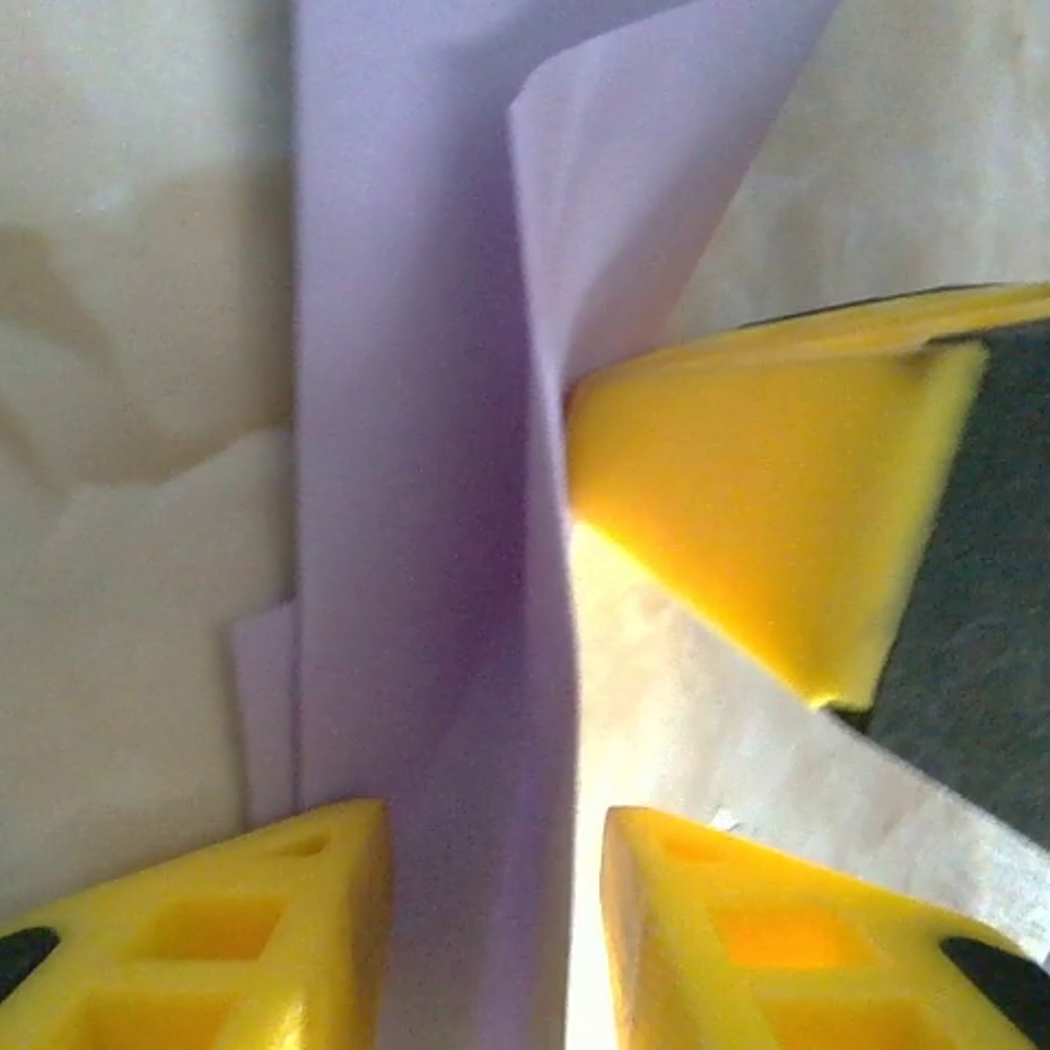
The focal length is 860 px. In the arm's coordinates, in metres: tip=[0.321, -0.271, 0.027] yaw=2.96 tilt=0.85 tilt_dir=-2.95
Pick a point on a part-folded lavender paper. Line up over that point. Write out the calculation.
Part-folded lavender paper: at (519, 165)
Spot straight below the gripper: (426, 811)
Offset right in the image ≈ 0.011 m
Offset up in the image ≈ 0.073 m
Image right, in the arm's axes = (cos(yaw), sin(yaw)) = (cos(2.96), sin(2.96)) = (-0.984, 0.181)
Image up, in the arm's axes = (-sin(yaw), cos(yaw)) = (-0.181, -0.984)
Move = offset right × image right + offset up × image up = 0.011 × (-0.984, 0.181) + 0.073 × (-0.181, -0.984) = (-0.024, -0.070) m
Target = tip + move = (0.321, -0.271) + (-0.024, -0.070) = (0.297, -0.341) m
Distance to move = √((-0.024)² + (-0.070)²) = 0.074 m
Already lined up (within 0.02 m)? 0.074 ≥ 0.02, so no
